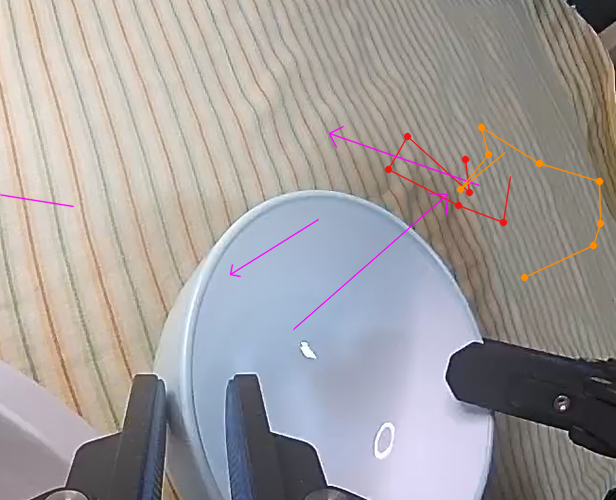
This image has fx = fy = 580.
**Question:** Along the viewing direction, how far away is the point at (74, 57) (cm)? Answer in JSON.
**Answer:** {"answer_cm": 19.3}

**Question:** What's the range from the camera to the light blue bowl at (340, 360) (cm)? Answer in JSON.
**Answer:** {"answer_cm": 17.8}

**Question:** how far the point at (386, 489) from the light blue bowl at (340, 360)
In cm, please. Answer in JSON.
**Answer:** {"answer_cm": 4.3}

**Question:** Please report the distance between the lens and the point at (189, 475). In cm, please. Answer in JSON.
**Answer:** {"answer_cm": 11.8}

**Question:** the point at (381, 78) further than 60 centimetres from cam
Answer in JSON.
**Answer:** {"answer": false}

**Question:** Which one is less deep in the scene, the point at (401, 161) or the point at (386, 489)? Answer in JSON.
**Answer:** {"answer": "point at (386, 489)"}

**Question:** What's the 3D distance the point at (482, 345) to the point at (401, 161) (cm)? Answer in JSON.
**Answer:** {"answer_cm": 13.1}

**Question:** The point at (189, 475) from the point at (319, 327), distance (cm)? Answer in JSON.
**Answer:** {"answer_cm": 6.8}

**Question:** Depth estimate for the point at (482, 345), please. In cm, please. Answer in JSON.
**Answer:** {"answer_cm": 17.7}

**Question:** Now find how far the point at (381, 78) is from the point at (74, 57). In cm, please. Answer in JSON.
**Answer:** {"answer_cm": 17.3}

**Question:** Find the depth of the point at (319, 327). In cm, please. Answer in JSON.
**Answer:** {"answer_cm": 17.5}

